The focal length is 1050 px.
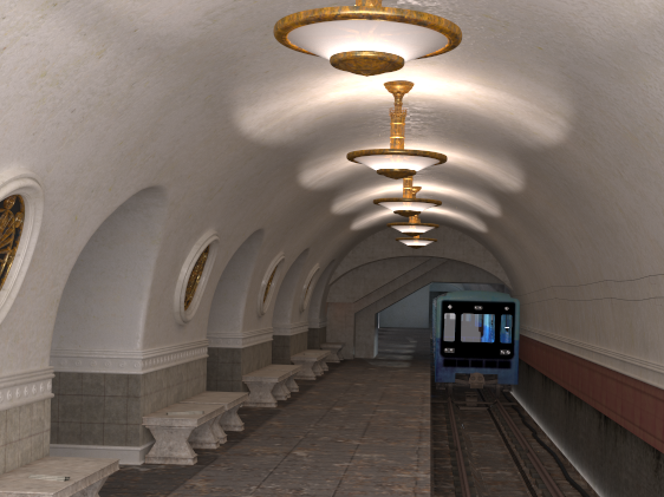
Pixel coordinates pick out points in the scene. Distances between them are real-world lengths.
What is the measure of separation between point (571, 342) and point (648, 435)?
21.1 ft

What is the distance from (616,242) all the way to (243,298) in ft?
23.3

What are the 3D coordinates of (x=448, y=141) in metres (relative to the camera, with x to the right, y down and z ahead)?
(1.55, -1.42, 13.93)

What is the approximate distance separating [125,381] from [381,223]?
16.7 m

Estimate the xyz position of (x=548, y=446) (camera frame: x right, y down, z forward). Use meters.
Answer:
(4.32, 3.96, 20.59)

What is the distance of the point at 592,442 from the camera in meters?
16.2

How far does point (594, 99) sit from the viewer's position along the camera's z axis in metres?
8.47

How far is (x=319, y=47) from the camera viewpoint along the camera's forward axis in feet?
18.3

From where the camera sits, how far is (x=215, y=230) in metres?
13.1

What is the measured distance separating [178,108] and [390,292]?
2294 centimetres

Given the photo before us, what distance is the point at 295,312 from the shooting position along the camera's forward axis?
24019 millimetres

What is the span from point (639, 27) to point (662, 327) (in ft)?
17.3

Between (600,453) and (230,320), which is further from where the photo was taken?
(230,320)

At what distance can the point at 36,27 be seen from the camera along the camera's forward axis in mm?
5818

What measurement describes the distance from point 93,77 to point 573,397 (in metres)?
13.5

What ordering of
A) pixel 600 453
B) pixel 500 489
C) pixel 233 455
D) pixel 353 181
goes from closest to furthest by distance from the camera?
1. pixel 233 455
2. pixel 600 453
3. pixel 500 489
4. pixel 353 181

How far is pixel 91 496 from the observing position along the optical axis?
27.2 feet

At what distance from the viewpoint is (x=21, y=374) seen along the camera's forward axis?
8.00 meters

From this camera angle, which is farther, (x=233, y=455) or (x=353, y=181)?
(x=353, y=181)

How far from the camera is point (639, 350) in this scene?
40.0 feet

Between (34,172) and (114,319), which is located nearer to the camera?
(34,172)

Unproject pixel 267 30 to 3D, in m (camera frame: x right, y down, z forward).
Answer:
(-0.48, -1.63, 7.93)

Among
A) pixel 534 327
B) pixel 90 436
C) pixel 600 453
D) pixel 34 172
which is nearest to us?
pixel 34 172
